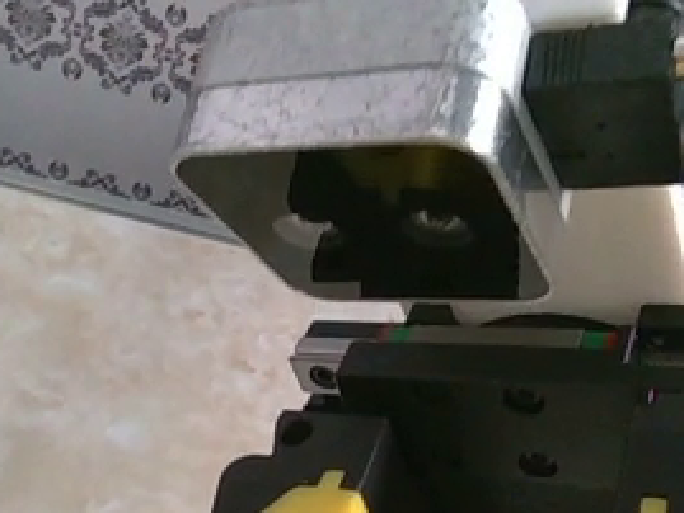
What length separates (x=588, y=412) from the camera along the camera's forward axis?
0.504 feet

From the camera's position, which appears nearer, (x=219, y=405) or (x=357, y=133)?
(x=357, y=133)

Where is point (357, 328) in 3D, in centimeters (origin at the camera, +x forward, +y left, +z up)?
(18.4, -0.3, -1.4)

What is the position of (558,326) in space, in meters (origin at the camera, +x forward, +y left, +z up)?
(0.168, -0.036, -0.012)

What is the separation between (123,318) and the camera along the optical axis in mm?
574

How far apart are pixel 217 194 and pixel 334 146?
19 millimetres

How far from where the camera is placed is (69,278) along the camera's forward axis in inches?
23.22

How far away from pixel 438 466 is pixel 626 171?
7.2 centimetres

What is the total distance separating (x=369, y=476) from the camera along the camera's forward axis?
0.513ft

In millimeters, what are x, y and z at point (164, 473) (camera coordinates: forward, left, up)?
(487, 88, -107)

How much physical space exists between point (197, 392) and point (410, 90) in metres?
0.449

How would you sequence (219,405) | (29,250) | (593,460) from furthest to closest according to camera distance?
(29,250) → (219,405) → (593,460)

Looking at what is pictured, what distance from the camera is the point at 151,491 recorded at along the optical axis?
1.565 ft

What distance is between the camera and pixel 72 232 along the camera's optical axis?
2.049 ft

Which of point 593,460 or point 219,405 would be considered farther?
point 219,405

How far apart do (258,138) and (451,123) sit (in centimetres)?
2.3

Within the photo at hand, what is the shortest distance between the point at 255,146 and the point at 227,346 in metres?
0.471

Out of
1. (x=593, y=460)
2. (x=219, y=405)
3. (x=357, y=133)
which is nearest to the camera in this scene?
(x=357, y=133)

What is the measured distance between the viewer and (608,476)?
16.1 centimetres

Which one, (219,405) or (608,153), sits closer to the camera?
(608,153)

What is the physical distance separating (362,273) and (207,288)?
1.617ft

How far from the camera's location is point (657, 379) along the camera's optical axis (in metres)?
0.147

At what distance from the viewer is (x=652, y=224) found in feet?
0.474
